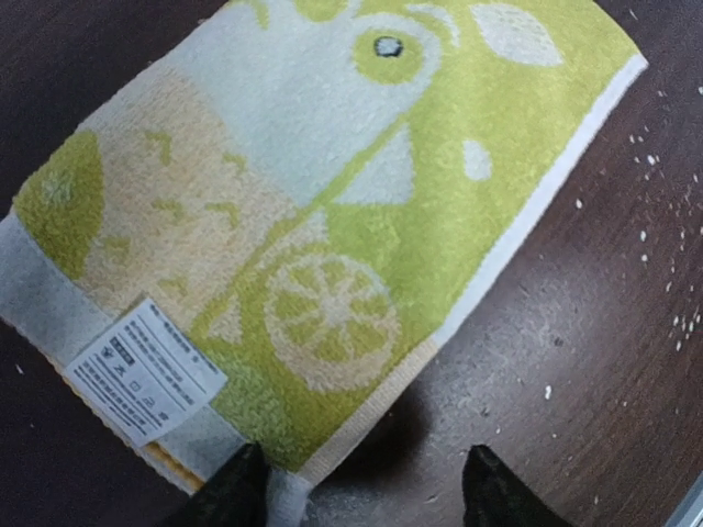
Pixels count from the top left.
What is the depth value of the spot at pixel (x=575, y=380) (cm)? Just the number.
12.3
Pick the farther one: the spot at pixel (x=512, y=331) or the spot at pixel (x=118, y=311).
spot at pixel (x=512, y=331)
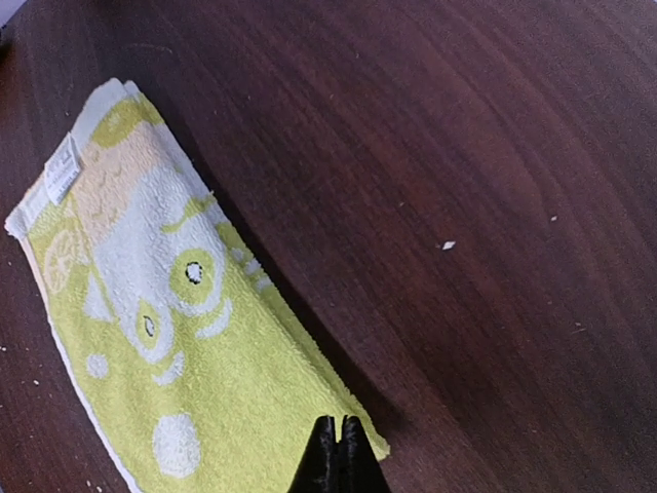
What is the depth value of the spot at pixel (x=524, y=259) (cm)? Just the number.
13.7
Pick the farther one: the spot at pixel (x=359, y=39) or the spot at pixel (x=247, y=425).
spot at pixel (x=359, y=39)
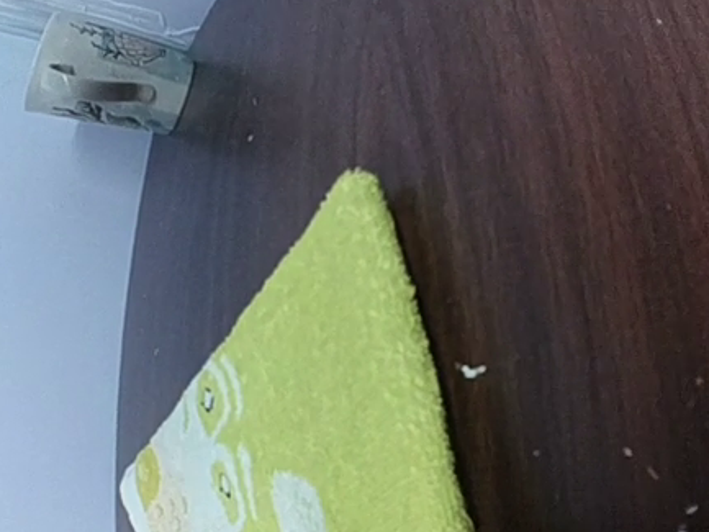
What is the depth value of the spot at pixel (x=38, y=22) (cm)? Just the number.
53.0
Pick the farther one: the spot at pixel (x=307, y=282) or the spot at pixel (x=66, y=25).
spot at pixel (x=66, y=25)
